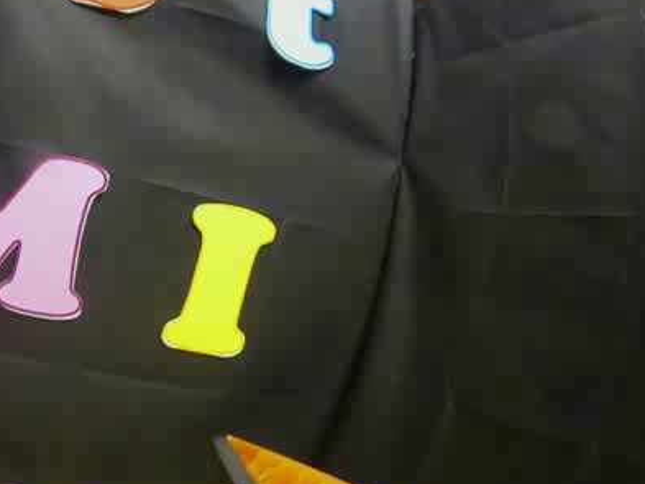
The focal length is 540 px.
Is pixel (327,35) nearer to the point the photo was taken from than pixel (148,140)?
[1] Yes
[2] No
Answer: 2
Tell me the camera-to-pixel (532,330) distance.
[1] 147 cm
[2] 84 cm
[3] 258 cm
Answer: 2
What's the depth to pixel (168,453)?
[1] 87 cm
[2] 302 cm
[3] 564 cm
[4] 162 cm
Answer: 1
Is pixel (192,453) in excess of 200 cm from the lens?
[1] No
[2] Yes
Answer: 1
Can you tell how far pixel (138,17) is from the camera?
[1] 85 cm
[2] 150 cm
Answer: 1
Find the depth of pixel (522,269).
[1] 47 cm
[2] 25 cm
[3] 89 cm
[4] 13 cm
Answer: 3
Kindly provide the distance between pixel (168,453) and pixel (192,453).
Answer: 5 cm
